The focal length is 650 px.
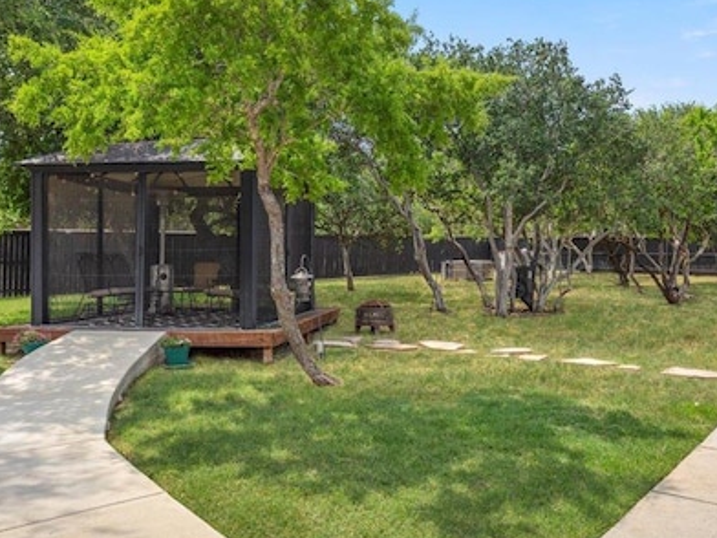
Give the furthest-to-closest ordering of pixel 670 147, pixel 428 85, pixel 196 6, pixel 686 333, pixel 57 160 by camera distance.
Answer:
pixel 670 147 → pixel 686 333 → pixel 57 160 → pixel 428 85 → pixel 196 6

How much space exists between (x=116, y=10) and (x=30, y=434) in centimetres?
386

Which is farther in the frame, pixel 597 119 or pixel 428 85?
pixel 597 119

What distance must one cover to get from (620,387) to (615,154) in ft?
23.7

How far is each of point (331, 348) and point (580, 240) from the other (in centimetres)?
2163

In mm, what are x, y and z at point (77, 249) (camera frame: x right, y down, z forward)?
(-3962, -289, 9520)

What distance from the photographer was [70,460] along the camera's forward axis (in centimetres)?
426

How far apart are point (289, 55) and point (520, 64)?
24.0ft

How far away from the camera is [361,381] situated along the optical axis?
6846 millimetres

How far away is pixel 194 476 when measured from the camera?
407 cm

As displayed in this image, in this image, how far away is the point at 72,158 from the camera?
24.2 feet

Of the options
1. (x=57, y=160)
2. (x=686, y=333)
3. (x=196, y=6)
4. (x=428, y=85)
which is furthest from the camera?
(x=686, y=333)

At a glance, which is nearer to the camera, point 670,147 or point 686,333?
point 686,333

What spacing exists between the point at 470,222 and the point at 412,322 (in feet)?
16.1

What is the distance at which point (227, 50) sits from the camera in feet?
19.2

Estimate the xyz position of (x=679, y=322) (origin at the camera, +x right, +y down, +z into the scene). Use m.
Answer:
(5.93, 0.99, 11.67)

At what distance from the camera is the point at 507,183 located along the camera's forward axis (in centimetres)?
1136

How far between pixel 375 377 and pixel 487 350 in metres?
2.50

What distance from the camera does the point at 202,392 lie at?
6310 millimetres

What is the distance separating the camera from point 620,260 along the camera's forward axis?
20401 mm

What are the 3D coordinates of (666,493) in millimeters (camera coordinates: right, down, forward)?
(1748, 1266, 3638)

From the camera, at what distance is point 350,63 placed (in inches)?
232
